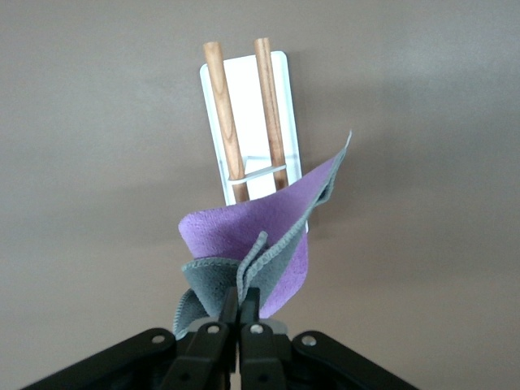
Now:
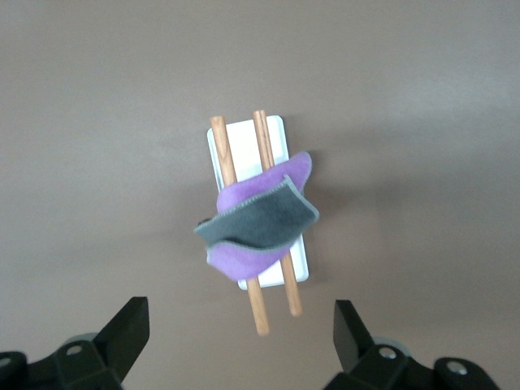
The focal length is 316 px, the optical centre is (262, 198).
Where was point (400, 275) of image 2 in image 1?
[403, 233]
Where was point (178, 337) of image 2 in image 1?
[169, 292]
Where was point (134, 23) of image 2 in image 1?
out of view
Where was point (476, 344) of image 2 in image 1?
[472, 303]
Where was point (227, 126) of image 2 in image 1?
[225, 61]
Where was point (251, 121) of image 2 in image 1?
[252, 56]
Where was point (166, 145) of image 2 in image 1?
[153, 83]
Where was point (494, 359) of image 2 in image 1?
[488, 317]
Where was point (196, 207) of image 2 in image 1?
[187, 155]
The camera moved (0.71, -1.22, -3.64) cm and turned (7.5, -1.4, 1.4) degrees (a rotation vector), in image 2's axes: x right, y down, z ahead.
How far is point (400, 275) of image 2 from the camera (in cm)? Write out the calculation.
Match in image 1: (403, 233)
Lens distortion: small
Without the rotation = (403, 233) rotated by (-7.5, 1.4, -1.4) degrees = (417, 273)
Disparity in x = 417 - 400 = 17 px
Pixels from centre = 417 - 262 = 155 px
Depth = (focal length * move right - pixels from centre * move ahead) / disparity = (316 * 0.71 - 155 * (-3.64)) / 17 = (224.36 - (-564.2)) / 17 = 788.56 / 17 = 46.4 cm
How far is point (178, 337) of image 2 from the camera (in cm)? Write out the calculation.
Match in image 1: (169, 292)
Lens distortion: small
Without the rotation = (169, 292) rotated by (-7.5, 1.4, -1.4) degrees = (176, 341)
Disparity in y = 341 - 337 = 4 px, too small to triangulate
Depth: about 49.6 cm
